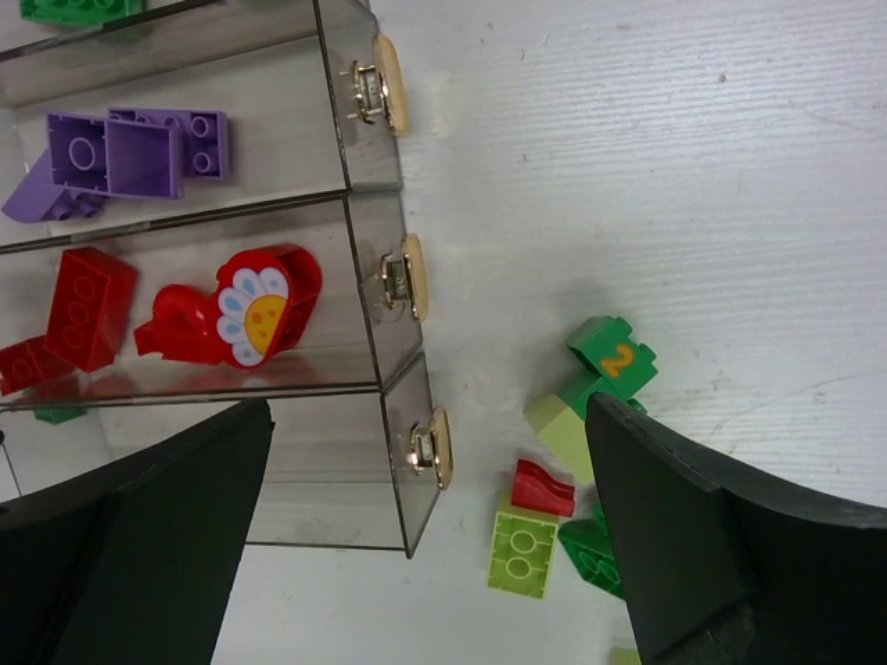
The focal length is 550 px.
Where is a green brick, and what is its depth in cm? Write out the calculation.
Position in the image: (524, 534)
Opposite edges: (492, 541), (552, 553)
Apparent span = √((552 − 492)² + (553 − 541)²) = 61 px
Real span ≈ 3.1 cm
Depth = focal length × real span / apparent span = 550 × 3.1 / 61 = 28.0 cm
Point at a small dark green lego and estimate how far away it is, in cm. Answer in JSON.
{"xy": [584, 539], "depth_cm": 27.8}
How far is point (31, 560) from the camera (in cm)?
6.4
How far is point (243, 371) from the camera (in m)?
0.285
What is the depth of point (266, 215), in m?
0.290
